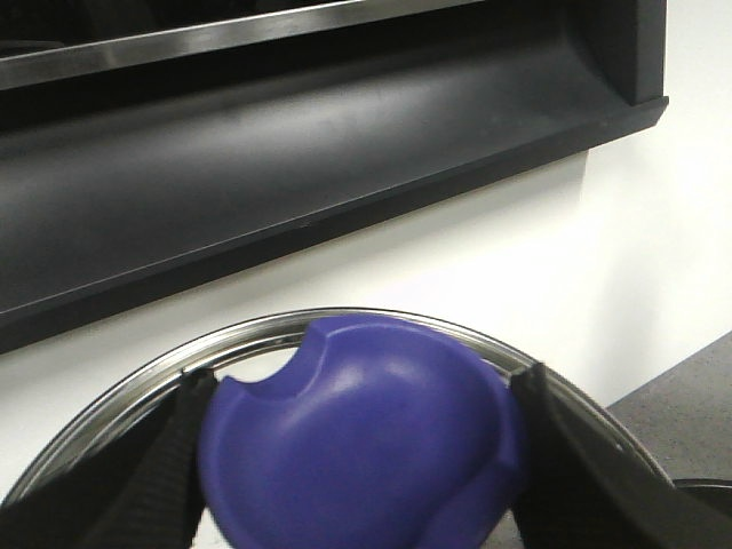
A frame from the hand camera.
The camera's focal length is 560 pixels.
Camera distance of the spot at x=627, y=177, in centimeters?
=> 55.4 cm
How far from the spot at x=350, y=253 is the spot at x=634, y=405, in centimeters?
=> 37.6 cm
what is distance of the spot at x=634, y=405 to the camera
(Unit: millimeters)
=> 601 mm
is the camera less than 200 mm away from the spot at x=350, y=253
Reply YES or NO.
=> NO
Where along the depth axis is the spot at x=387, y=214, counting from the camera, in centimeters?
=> 37.5 cm
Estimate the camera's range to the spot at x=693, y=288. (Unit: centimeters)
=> 63.5 cm
